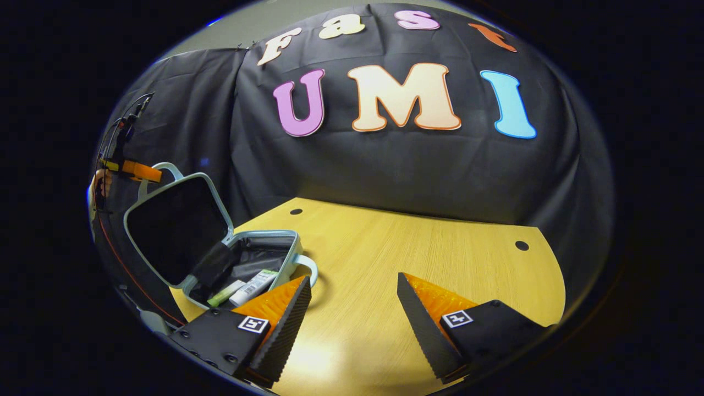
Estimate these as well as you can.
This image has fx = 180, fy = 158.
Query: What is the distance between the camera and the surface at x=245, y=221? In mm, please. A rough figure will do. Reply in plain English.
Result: The image puts the surface at x=245, y=221 at a depth of 968 millimeters.
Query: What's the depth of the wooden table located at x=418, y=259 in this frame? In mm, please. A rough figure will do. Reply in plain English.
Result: In this image, the depth of the wooden table located at x=418, y=259 is roughly 419 millimeters.
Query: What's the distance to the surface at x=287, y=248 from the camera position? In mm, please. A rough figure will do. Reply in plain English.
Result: Relative to the camera, the surface at x=287, y=248 sits at a depth of 427 millimeters.
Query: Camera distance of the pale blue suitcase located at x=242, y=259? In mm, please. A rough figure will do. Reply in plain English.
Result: The z-distance from the camera to the pale blue suitcase located at x=242, y=259 is 401 millimeters.
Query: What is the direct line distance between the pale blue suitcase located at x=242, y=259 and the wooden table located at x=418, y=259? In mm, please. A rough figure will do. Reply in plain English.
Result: The vector from the pale blue suitcase located at x=242, y=259 to the wooden table located at x=418, y=259 has a length of 477 millimeters.
